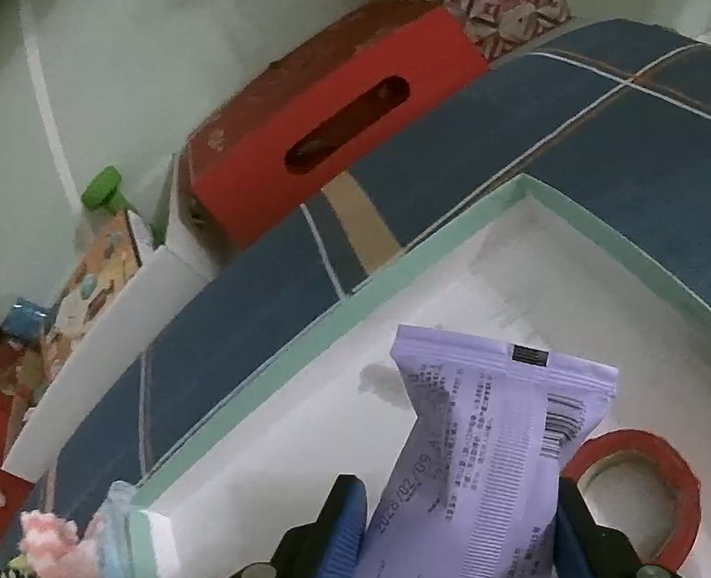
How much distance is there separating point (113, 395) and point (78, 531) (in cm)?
13.6

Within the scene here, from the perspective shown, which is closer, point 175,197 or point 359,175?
point 359,175

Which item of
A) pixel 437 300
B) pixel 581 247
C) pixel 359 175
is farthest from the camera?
pixel 359 175

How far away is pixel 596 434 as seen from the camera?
0.493 feet

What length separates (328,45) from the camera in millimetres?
543

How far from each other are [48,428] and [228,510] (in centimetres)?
39.0

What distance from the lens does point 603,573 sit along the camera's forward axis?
0.208ft

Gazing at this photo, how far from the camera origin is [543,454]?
0.316 ft

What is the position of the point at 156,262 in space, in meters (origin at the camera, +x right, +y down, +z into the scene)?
(-0.198, -0.032, 0.434)

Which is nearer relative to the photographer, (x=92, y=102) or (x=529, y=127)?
(x=529, y=127)

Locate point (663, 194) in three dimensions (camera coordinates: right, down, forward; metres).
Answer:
(0.147, -0.053, 0.191)

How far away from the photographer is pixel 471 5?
494mm

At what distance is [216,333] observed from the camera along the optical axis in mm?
348

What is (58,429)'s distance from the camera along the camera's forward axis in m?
0.470

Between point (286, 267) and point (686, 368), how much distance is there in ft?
0.886

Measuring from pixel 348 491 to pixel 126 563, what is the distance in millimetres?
239

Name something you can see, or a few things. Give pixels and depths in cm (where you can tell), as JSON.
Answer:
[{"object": "red tape ring", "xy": [659, 497]}, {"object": "purple snack packet", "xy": [478, 497], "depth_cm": 9.4}]

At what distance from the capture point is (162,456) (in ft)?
0.992
